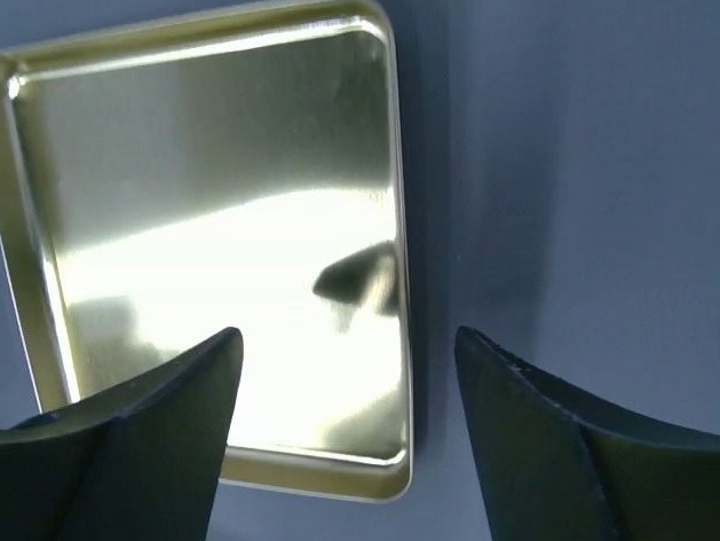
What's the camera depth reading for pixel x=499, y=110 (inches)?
5.5 inches

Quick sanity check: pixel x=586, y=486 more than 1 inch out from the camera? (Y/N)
Y

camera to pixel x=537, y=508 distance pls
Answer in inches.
3.1 inches

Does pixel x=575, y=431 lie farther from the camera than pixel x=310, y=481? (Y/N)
N

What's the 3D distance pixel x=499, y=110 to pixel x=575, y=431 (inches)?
4.1 inches

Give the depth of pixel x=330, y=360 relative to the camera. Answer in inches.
7.0 inches

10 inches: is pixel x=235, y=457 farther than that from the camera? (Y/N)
N

